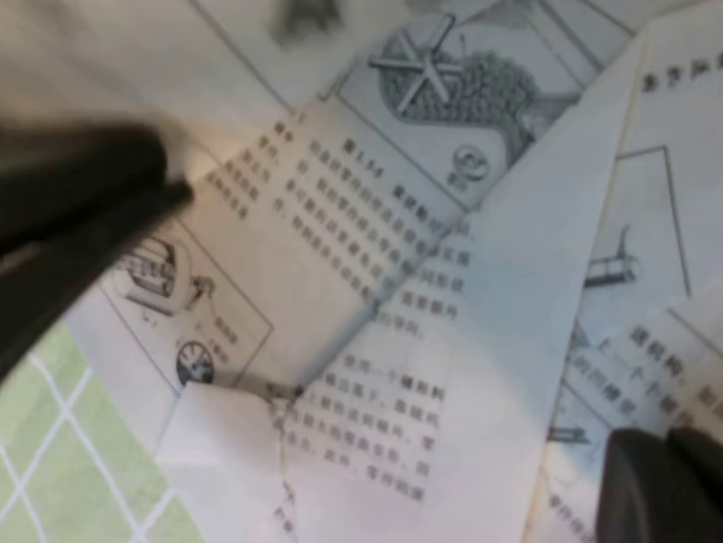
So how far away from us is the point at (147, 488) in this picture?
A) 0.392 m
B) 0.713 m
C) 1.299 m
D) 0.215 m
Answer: D
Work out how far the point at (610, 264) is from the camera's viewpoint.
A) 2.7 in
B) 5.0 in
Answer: B
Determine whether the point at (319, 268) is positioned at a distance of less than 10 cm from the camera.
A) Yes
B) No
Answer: B
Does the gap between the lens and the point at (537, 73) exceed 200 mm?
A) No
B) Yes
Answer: A
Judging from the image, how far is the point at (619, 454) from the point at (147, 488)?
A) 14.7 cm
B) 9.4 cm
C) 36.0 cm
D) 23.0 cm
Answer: A
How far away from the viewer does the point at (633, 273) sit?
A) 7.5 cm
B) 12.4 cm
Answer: B
